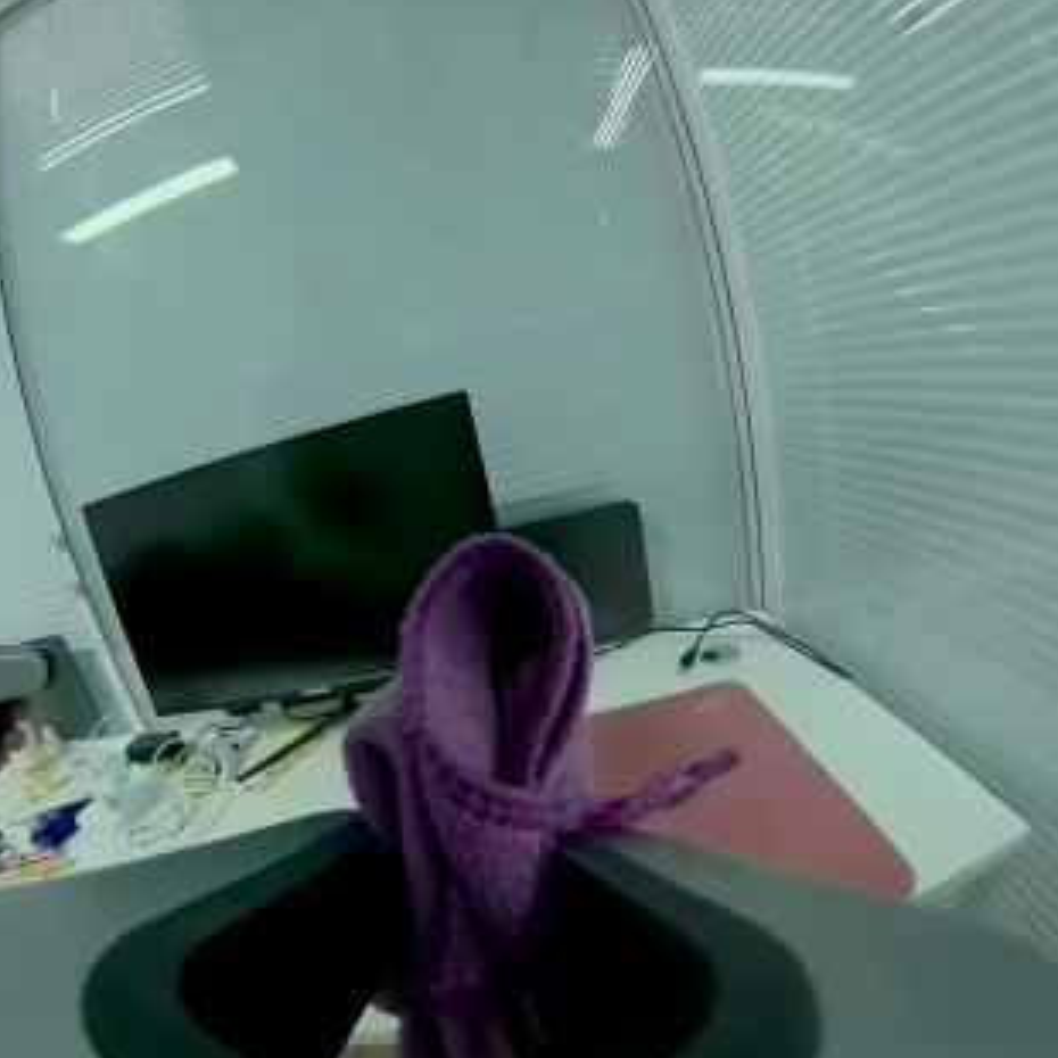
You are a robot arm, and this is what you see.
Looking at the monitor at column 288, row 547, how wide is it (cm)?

about 34.0 cm

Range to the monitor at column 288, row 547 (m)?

about 0.687 m

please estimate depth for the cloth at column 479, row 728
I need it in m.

about 0.089 m

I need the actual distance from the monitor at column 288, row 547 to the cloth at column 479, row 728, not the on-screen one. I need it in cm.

about 64.6 cm

